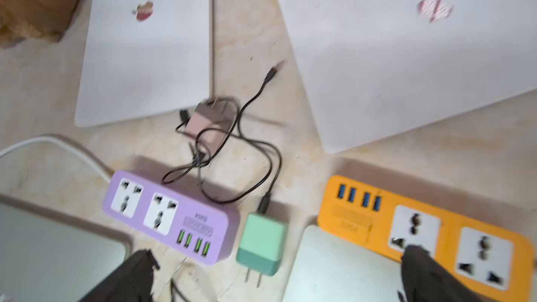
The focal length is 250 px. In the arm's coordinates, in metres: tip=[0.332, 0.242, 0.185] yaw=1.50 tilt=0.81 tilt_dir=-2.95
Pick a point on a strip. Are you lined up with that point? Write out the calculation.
Strip: at (170, 213)
Spot straight below the gripper: (320, 237)
Error right in the picture ≈ -0.156 m
Error up in the picture ≈ 0.019 m
Picture right, in the arm's axes = (cos(yaw), sin(yaw)) = (cos(1.50), sin(1.50)) = (0.071, 0.997)
Picture up, in the arm's axes = (-sin(yaw), cos(yaw)) = (-0.997, 0.071)
Move = error right * picture right + error up * picture up = -0.156 * (0.071, 0.997) + 0.019 * (-0.997, 0.071) = (-0.030, -0.154) m
Goal = tip + move = (0.332, 0.242) + (-0.030, -0.154) = (0.302, 0.088) m
Length of the move = sqrt((-0.030)^2 + (-0.154)^2) = 0.157 m
Lined up (within 0.02 m)? 0.157 >= 0.02, so no
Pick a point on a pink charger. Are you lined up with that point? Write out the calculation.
Pink charger: at (208, 122)
Spot straight below the gripper: (320, 237)
Error right in the picture ≈ -0.119 m
Error up in the picture ≈ 0.112 m
Picture right, in the arm's axes = (cos(yaw), sin(yaw)) = (cos(1.50), sin(1.50)) = (0.071, 0.997)
Picture up, in the arm's axes = (-sin(yaw), cos(yaw)) = (-0.997, 0.071)
Move = error right * picture right + error up * picture up = -0.119 * (0.071, 0.997) + 0.112 * (-0.997, 0.071) = (-0.120, -0.111) m
Goal = tip + move = (0.332, 0.242) + (-0.120, -0.111) = (0.212, 0.131) m
Length of the move = sqrt((-0.120)^2 + (-0.111)^2) = 0.163 m
Lined up (within 0.02 m)? 0.163 >= 0.02, so no
